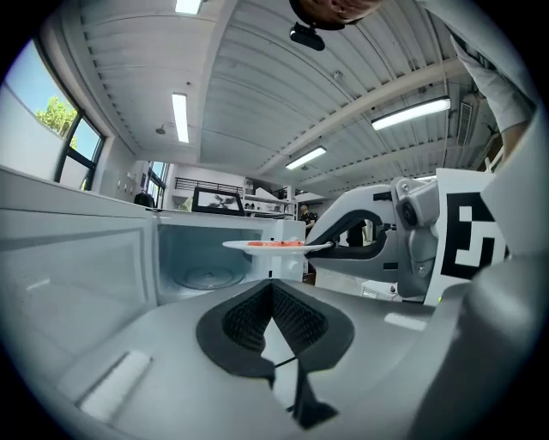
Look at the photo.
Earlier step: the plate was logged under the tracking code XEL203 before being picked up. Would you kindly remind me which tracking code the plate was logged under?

The plate was logged under the tracking code XEL203.

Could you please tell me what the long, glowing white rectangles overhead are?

They are ceiling lights.

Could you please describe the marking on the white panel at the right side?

A black-and-white square fiducial-style pattern.

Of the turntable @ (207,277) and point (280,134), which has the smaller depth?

The turntable @ (207,277)

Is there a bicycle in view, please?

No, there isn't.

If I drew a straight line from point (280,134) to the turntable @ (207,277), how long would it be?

266 cm

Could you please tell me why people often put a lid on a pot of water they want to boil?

A lid traps heat, so the water boils sooner.

